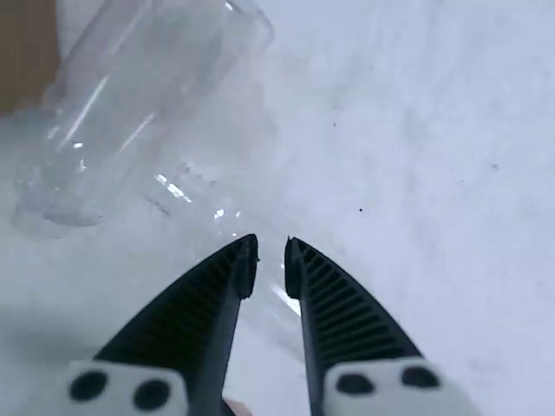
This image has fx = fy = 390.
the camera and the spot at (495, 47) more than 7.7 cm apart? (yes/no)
yes
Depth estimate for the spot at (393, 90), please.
~14.7 cm
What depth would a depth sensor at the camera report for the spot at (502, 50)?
~14.2 cm
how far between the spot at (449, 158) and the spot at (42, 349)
~21.4 cm
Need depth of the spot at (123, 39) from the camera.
~14.2 cm
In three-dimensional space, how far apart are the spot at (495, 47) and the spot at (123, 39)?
~13.4 cm
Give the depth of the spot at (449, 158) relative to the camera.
~15.5 cm
